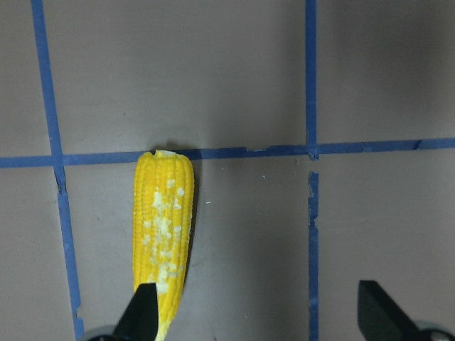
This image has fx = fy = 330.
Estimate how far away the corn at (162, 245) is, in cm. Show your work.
True span: about 4.8 cm
Edge pixels: (132, 244), (189, 246)
Span in the image = sqrt((189 - 132)^2 + (246 - 244)^2) = 57 px
Depth = focal length * true span / span in the image = 330 * 4.8 / 57 = 27.8 cm
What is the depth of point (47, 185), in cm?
30.7
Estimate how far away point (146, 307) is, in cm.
12.8
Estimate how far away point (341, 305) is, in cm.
33.9
